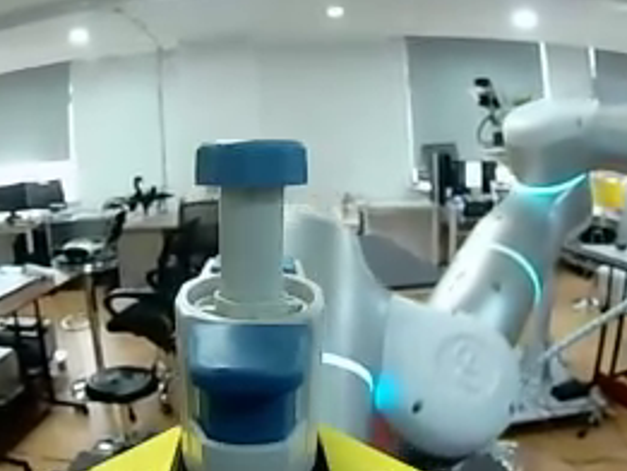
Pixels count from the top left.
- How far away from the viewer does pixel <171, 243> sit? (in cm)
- 251.9 centimetres
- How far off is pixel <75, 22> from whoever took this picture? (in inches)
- 145.9 inches
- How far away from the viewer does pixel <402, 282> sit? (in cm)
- 189.5 centimetres
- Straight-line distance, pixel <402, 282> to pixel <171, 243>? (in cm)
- 123.0 centimetres
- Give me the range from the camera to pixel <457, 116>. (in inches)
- 209.2 inches
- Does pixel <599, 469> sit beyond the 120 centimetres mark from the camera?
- yes
